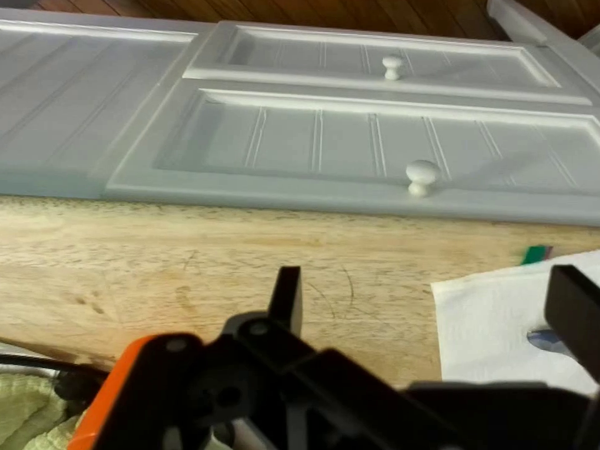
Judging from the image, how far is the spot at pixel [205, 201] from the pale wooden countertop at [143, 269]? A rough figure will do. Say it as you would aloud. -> seven centimetres
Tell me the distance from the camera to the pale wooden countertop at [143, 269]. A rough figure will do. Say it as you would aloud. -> thirty-four centimetres
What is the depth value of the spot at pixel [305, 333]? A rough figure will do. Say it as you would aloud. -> thirty-seven centimetres
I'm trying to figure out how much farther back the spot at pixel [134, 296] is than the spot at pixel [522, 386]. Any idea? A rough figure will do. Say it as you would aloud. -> twenty-six centimetres
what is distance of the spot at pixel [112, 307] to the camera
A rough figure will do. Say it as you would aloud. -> thirty-seven centimetres
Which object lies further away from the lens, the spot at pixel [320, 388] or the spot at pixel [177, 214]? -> the spot at pixel [177, 214]
